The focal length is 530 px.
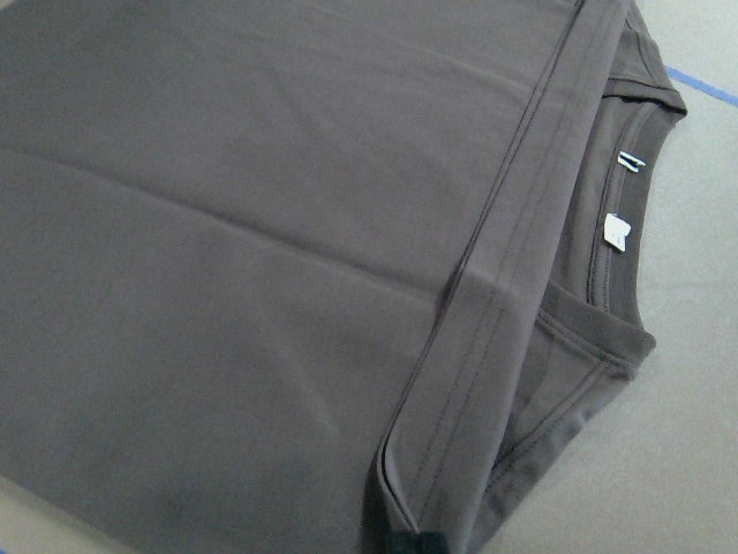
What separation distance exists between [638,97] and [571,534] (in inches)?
10.33

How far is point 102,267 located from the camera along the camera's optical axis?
213 millimetres

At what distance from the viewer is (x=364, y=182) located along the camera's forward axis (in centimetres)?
25.7

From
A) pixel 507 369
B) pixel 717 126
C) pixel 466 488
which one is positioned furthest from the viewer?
pixel 717 126

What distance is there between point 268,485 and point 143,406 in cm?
5.2

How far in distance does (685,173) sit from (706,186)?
13 mm

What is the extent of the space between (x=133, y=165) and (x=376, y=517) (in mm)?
181

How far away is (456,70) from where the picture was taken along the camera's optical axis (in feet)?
1.025

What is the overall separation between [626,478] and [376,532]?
0.331ft

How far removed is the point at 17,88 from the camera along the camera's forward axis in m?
0.252

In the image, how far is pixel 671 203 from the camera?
0.289 m

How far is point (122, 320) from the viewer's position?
203 millimetres

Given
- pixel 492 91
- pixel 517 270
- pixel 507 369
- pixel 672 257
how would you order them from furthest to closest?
1. pixel 492 91
2. pixel 672 257
3. pixel 517 270
4. pixel 507 369

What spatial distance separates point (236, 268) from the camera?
0.730ft

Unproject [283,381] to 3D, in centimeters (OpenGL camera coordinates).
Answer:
(-3.3, -4.0, -20.1)

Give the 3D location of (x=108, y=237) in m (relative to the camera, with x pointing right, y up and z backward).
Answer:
(-0.108, 0.016, -0.220)

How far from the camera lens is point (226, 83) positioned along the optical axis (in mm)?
276

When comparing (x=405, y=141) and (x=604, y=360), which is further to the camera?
(x=405, y=141)

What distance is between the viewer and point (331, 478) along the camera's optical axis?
18.6 cm

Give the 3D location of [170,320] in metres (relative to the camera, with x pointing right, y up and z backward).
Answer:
(-0.077, -0.017, -0.206)

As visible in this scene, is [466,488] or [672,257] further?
[672,257]

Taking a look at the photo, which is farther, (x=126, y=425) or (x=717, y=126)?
(x=717, y=126)

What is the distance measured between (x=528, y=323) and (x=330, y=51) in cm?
18.9
